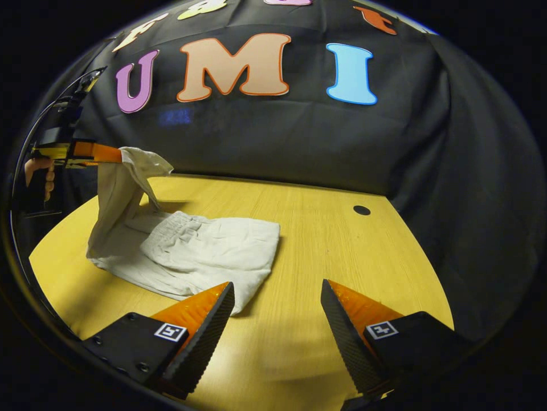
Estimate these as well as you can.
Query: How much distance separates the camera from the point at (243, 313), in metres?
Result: Roughly 0.227 metres
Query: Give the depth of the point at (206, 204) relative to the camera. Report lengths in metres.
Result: Roughly 0.517 metres
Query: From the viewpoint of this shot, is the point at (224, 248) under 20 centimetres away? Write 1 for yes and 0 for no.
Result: 0
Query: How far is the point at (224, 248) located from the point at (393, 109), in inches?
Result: Roughly 25.5 inches
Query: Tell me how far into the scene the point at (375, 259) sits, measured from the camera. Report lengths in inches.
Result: Roughly 13.0 inches
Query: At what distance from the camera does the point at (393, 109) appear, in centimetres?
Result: Roughly 40.9 centimetres
